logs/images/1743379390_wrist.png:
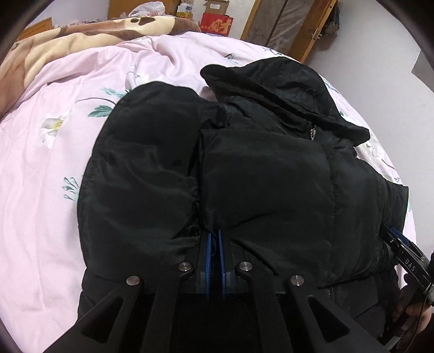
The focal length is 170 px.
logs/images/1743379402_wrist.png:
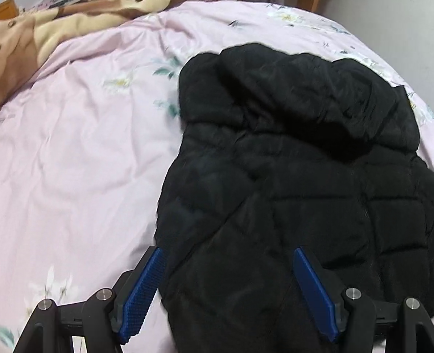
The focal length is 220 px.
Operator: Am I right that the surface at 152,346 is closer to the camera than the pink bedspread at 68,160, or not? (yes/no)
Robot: yes
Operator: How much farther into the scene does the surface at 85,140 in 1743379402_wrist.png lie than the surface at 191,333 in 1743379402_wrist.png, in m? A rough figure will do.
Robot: 0.17
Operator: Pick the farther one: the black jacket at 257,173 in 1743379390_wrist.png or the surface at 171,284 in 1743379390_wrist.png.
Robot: black jacket at 257,173 in 1743379390_wrist.png
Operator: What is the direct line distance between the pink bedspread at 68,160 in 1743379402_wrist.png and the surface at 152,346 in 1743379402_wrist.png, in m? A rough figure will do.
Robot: 0.29
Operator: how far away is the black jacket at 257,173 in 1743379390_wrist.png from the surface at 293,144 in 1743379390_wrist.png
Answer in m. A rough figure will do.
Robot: 0.05
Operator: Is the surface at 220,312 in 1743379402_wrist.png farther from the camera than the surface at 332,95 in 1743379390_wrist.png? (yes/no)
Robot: no
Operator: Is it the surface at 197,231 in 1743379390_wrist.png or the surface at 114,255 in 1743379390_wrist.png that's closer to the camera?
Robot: surface at 114,255 in 1743379390_wrist.png
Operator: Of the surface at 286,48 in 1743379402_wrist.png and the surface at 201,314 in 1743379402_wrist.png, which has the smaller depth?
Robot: surface at 201,314 in 1743379402_wrist.png
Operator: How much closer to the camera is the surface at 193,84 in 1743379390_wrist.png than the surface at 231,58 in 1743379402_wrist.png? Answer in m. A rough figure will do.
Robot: 0.08
